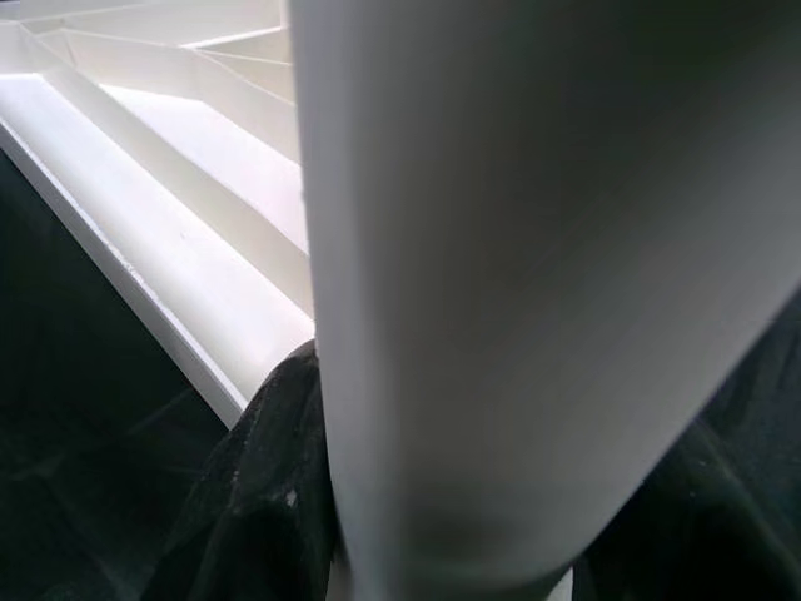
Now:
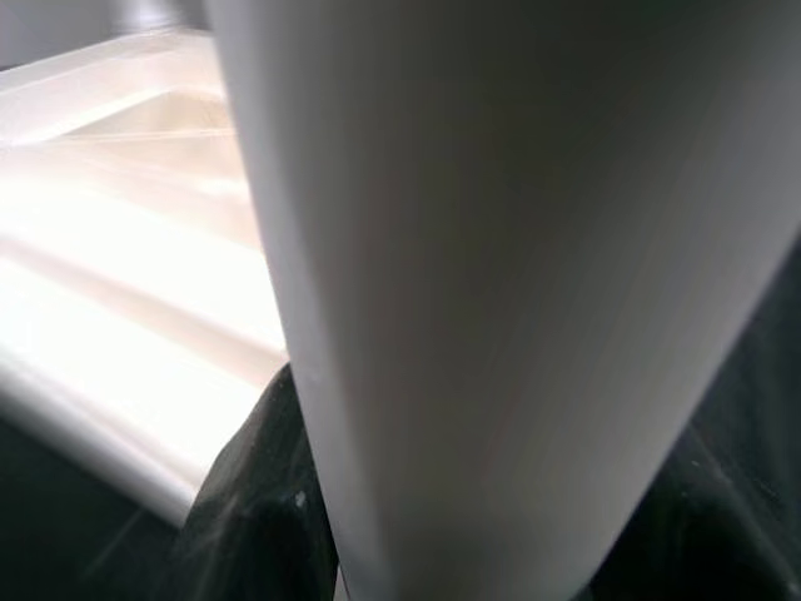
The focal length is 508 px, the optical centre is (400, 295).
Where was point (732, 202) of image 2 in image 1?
out of view
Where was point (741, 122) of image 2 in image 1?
out of view
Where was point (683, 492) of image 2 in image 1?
on the gripper
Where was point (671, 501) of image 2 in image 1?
on the gripper
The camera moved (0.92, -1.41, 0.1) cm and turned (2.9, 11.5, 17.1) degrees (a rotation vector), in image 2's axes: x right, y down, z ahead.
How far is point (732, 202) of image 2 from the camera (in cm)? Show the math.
In image 1: out of view, so can't triangulate
Depth by eye ≈ 4.8 cm
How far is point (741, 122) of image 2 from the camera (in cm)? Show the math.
In image 1: out of view, so can't triangulate
Depth by eye ≈ 4.5 cm
